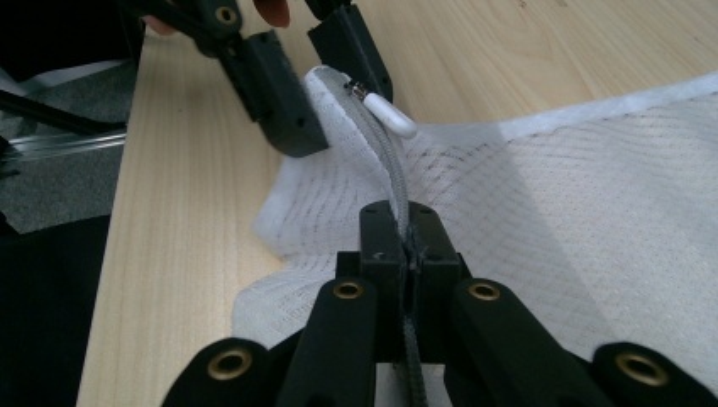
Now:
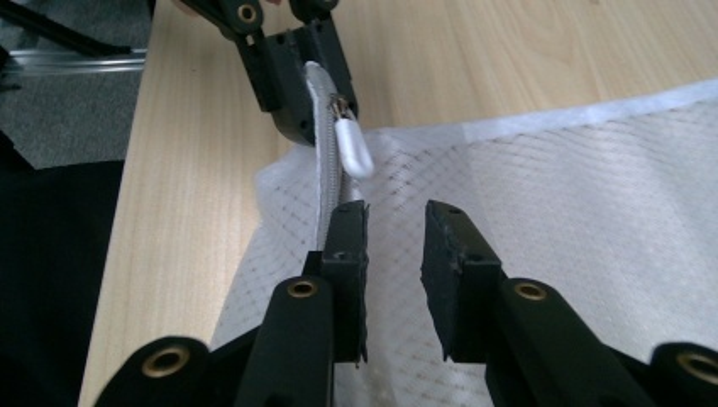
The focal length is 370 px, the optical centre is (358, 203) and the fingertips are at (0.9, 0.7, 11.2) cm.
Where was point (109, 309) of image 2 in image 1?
[98, 360]
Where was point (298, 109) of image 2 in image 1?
[293, 107]
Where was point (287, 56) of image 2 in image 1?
[272, 54]
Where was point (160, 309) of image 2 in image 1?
[154, 353]
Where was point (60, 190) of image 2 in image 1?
[48, 247]
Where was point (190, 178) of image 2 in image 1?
[181, 213]
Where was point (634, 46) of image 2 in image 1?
[611, 37]
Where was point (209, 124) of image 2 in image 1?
[198, 158]
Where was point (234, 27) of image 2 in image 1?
[213, 33]
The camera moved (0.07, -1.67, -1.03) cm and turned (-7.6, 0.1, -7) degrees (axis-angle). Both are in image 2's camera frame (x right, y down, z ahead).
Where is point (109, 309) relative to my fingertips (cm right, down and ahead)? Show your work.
In image 1: (98, 360)
Lens distortion: small
Without the rotation = (98, 360) rotated by (7.6, -0.1, 7) degrees = (94, 274)
Disparity in y = 274 - 309 = -35 px
Pixels from centre = 274 - 203 = 71 px
Depth = (focal length * move down - pixels from centre * move ahead) / disparity = (370 * (-1.67) - 71 * (-1.03)) / (-35) = (-617.9 - (-73.13)) / (-35) = -544.77 / (-35) = 15.6 cm
Right of the camera = (x - centre x) * depth / focal length = (109 - 358) * 15.6 / 370 = -10.5 cm
Down from the camera = (y - centre y) * depth / focal length = (309 - 203) * 15.6 / 370 = 4.5 cm
Offset = (right, down, depth) - fingertips = (-10.5, 4.5, 15.6) - (0.9, 0.7, 11.2) = (-11.4, 3.8, 4.4) cm
Between the fingers? no
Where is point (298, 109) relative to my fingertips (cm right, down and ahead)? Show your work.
In image 1: (293, 107)
Lens distortion: small
Without the rotation = (293, 107) rotated by (7.6, -0.1, 7) degrees = (305, 45)
Disparity in y = 45 - 109 = -64 px
Pixels from centre = 45 - 203 = -158 px
Depth = (focal length * move down - pixels from centre * move ahead) / disparity = (370 * (-1.67) - (-158) * (-1.03)) / (-64) = (-617.9 - 162.74) / (-64) = -780.64 / (-64) = 12.2 cm
Right of the camera = (x - centre x) * depth / focal length = (298 - 358) * 12.2 / 370 = -2.0 cm
Down from the camera = (y - centre y) * depth / focal length = (109 - 203) * 12.2 / 370 = -3.1 cm
Offset = (right, down, depth) - fingertips = (-2.0, -3.1, 12.2) - (0.9, 0.7, 11.2) = (-2.9, -3.8, 1.0) cm
Between the fingers? no
